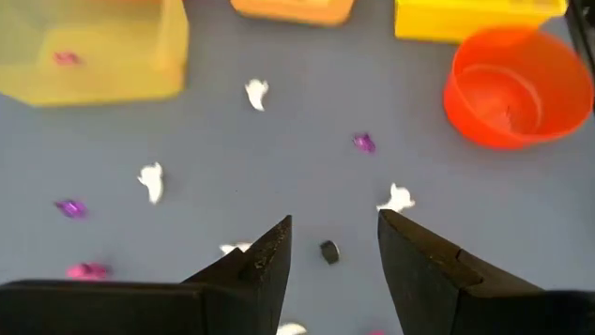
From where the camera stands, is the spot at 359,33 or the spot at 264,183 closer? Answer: spot at 264,183
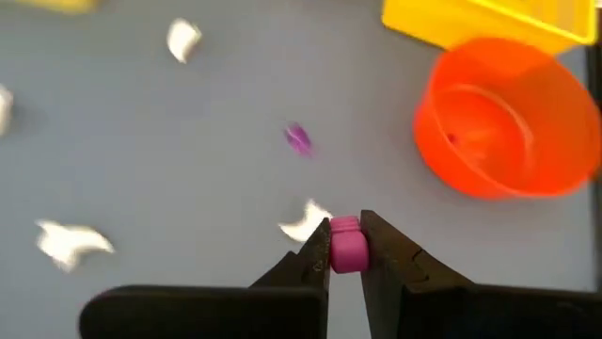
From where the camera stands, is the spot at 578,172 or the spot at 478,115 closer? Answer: spot at 578,172
